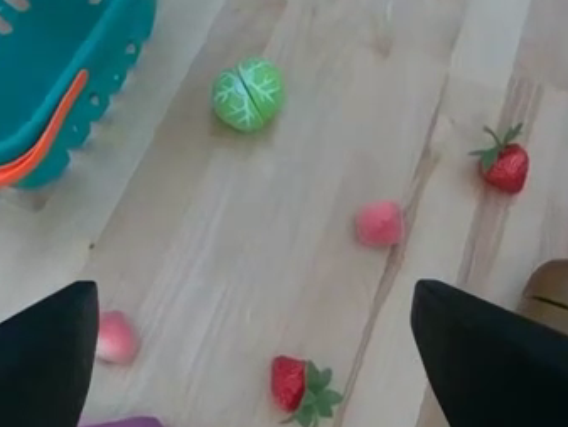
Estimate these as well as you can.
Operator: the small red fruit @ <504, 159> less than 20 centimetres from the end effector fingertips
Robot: Nope
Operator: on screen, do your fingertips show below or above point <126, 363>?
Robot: Above
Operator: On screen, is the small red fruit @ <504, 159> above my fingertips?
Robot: Yep
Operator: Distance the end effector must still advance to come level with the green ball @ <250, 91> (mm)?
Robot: 285 millimetres
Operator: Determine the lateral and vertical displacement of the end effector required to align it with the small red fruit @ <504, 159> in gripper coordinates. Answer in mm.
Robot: Right by 190 millimetres, down by 36 millimetres
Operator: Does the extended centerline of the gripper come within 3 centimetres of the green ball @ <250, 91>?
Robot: Yep
